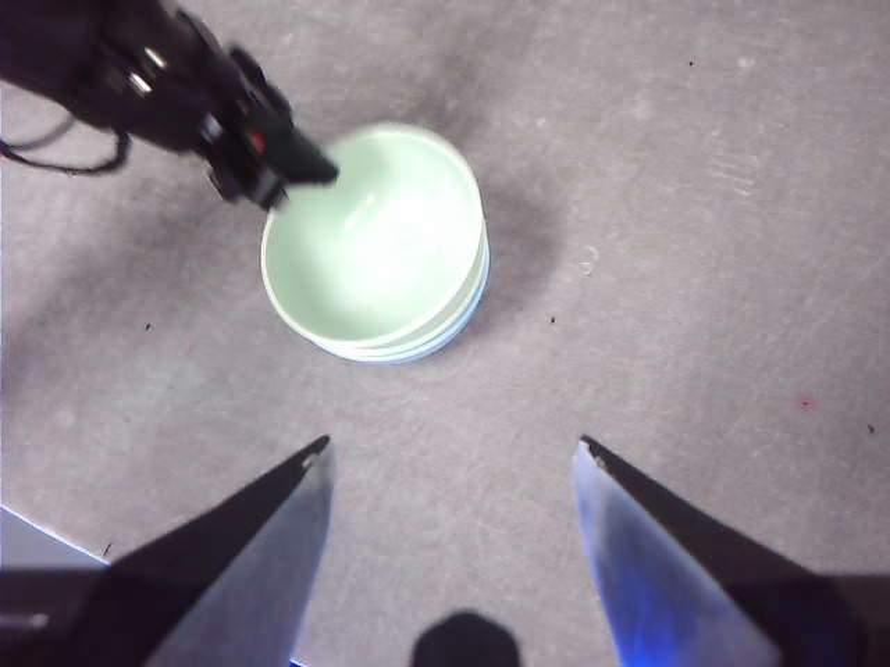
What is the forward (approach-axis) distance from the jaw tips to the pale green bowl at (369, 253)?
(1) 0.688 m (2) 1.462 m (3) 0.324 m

3

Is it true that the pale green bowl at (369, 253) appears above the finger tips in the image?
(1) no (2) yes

2

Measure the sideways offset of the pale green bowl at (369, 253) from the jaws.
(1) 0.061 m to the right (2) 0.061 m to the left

2

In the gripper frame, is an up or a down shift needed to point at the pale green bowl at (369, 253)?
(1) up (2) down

2

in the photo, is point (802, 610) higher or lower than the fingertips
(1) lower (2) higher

1

